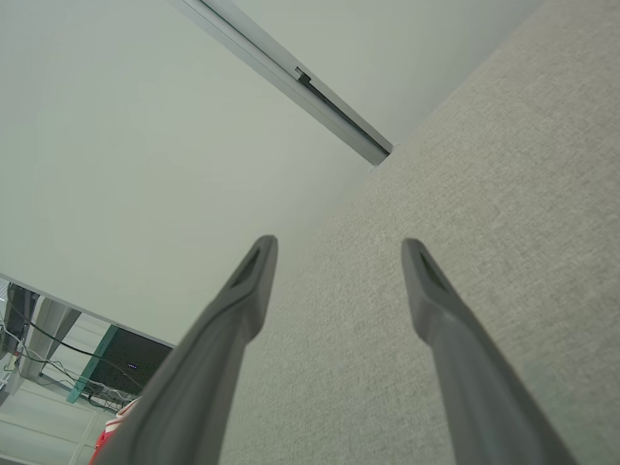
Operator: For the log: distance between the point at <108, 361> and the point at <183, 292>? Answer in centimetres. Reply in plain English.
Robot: Measured point to point, the point at <108, 361> and the point at <183, 292> are 149.2 centimetres apart.
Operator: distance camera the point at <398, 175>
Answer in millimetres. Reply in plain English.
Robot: The estimated depth of the point at <398, 175> from the camera is 333 millimetres.
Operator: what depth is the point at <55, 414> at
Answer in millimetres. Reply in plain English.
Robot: The z-distance from the camera to the point at <55, 414> is 2641 millimetres.
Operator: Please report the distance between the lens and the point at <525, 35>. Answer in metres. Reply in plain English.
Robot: Along the camera's viewing axis, the point at <525, 35> is 0.279 metres out.
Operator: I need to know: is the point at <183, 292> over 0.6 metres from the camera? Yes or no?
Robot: Yes
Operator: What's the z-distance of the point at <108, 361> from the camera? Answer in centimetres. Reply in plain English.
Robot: The depth of the point at <108, 361> is 206.1 centimetres.
